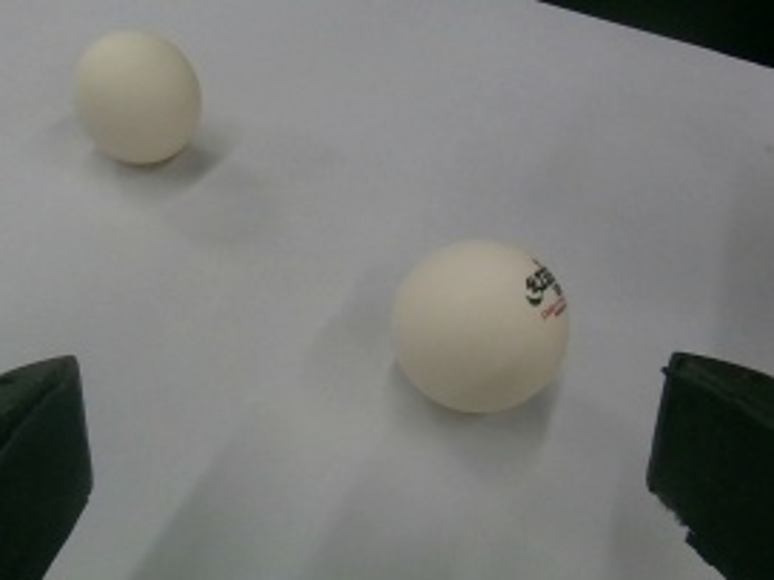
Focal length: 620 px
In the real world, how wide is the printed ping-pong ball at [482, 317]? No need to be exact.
To grasp the printed ping-pong ball at [482, 317], the gripper must open about 4 cm.
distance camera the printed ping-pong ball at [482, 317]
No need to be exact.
The distance from the camera to the printed ping-pong ball at [482, 317] is 13 cm.
